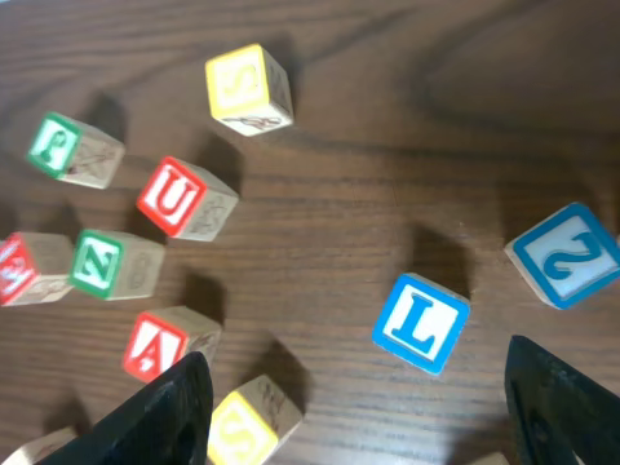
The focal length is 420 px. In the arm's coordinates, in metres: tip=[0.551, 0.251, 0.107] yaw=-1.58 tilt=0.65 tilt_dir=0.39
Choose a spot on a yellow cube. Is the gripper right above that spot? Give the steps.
Yellow cube: at (257, 417)
Going straight down, the gripper lands at: (400, 348)
Error right in the picture ~ -0.063 m
Error up in the picture ~ -0.032 m
Picture right, in the arm's axes = (cos(yaw), sin(yaw)) = (cos(-1.58), sin(-1.58)) = (-0.009, -1.000)
Picture up, in the arm's axes = (-sin(yaw), cos(yaw)) = (1.000, -0.009)
Move = error right * picture right + error up * picture up = -0.063 * (-0.009, -1.000) + (-0.032) * (1.000, -0.009) = (-0.031, 0.063) m
New position = tip + move = (0.551, 0.251) + (-0.031, 0.063) = (0.520, 0.314) m
Distance to move = sqrt((-0.031)**2 + 0.063**2) = 0.070 m
Lined up (within 0.02 m)? 0.070 >= 0.02, so no
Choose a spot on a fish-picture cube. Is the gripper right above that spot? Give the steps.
Fish-picture cube: at (567, 257)
Going straight down, the gripper lands at: (400, 348)
Error right in the picture ~ 0.061 m
Error up in the picture ~ 0.035 m
Picture right, in the arm's axes = (cos(yaw), sin(yaw)) = (cos(-1.58), sin(-1.58)) = (-0.009, -1.000)
Picture up, in the arm's axes = (-sin(yaw), cos(yaw)) = (1.000, -0.009)
Move = error right * picture right + error up * picture up = 0.061 * (-0.009, -1.000) + 0.035 * (1.000, -0.009) = (0.034, -0.061) m
New position = tip + move = (0.551, 0.251) + (0.034, -0.061) = (0.585, 0.190) m
Distance to move = sqrt(0.034**2 + (-0.061)**2) = 0.070 m
Lined up (within 0.02 m)? 0.070 >= 0.02, so no
